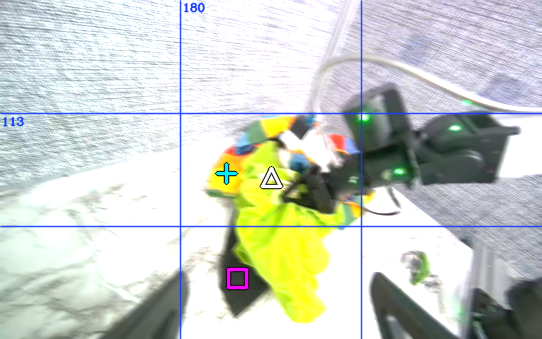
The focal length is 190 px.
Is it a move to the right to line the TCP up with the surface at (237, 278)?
nope
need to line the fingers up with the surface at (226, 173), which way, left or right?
left
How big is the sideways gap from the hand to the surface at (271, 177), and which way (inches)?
left 0.3 inches
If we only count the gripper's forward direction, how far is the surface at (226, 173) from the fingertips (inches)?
13.5 inches
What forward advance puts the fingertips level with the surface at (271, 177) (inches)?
9.8 inches
